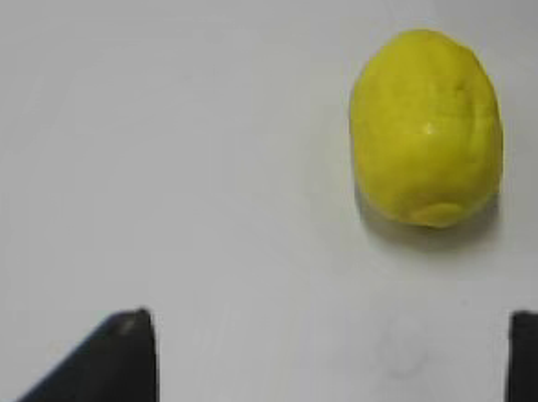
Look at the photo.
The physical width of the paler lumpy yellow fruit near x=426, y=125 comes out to 5.0 cm.
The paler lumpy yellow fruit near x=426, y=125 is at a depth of 29.1 cm.
